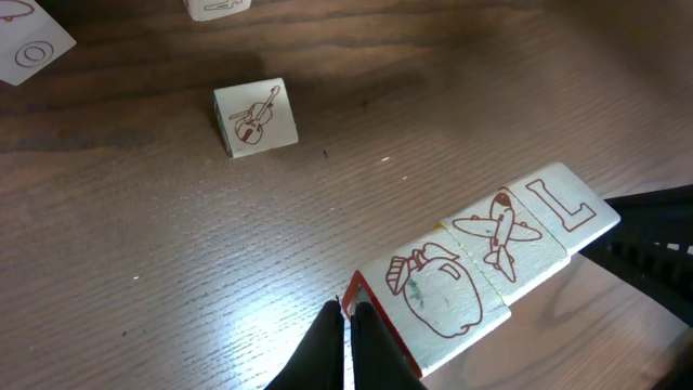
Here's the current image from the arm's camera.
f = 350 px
the surface at 258,225 z distance from camera (mm):
187
more distant of the surface at 194,145 / the surface at 677,100:
surface at 677,100
the surface at 257,46 z-depth (mm):
180
